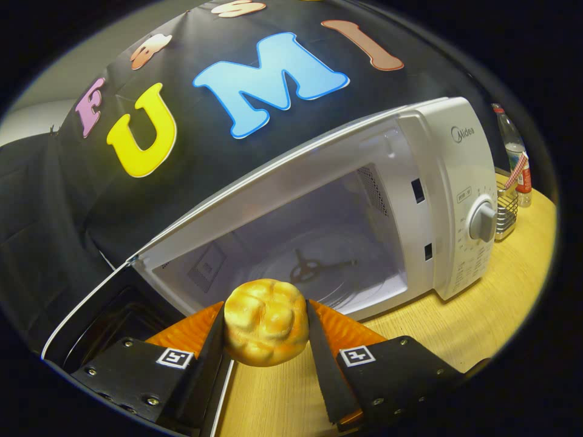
Please tell me the depth of point 257,79 as seen from the camera. I need it in mm.
386 millimetres.
How far off is the golden bread roll at 266,320 from whoever took this picture (mm)?
105 millimetres.
Is point 424,210 less than 100 millimetres away from where the picture was taken?
No.
What distance is point 276,271 from the camera at (mm)?
373 millimetres.
distance the golden bread roll at 266,320 and point 257,79
I need it in mm.
565 millimetres.
what depth is point 274,103 at
I need it in mm.
419 millimetres.
